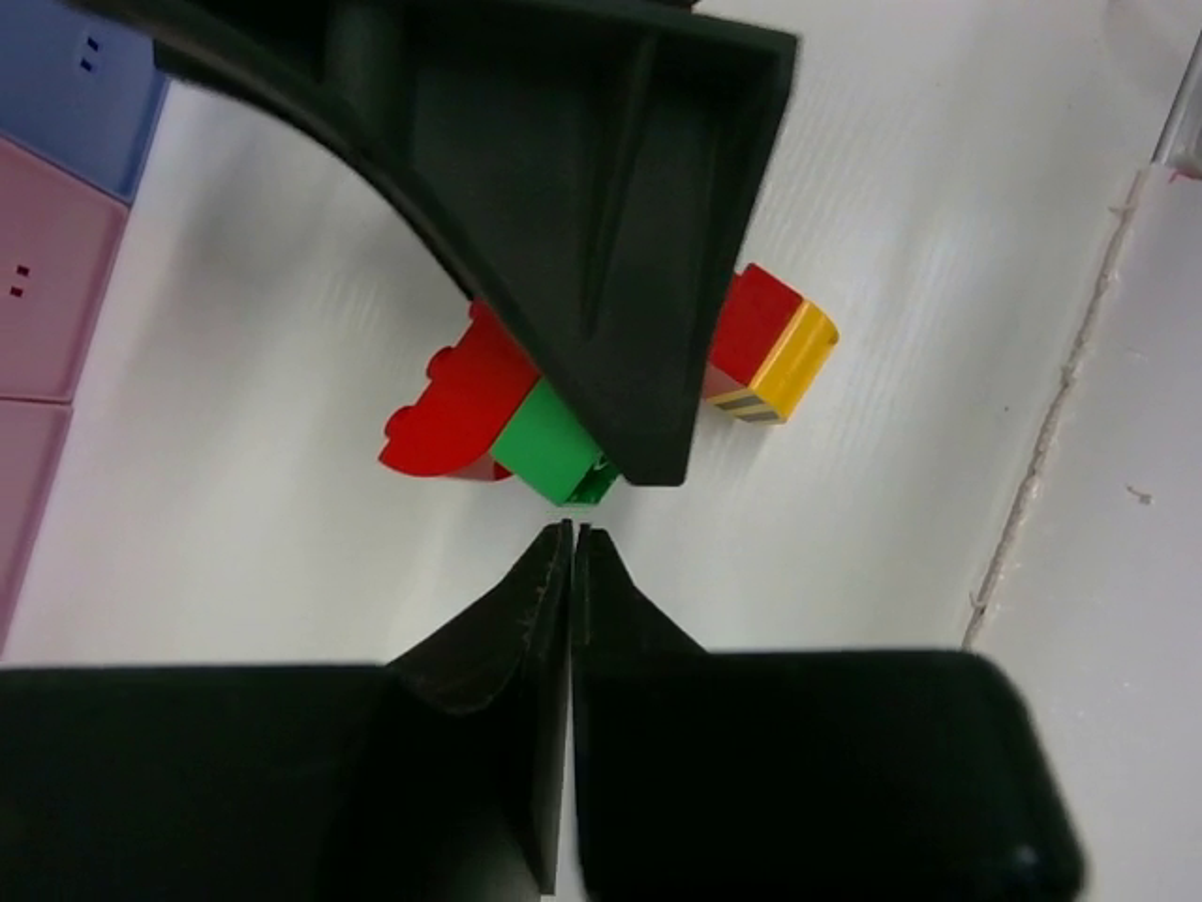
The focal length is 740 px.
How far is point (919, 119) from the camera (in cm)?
27.8
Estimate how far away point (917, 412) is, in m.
0.279
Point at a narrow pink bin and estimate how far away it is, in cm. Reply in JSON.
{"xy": [61, 226], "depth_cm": 23.3}
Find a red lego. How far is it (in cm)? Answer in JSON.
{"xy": [481, 376], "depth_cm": 15.0}
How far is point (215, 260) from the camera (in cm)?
26.4
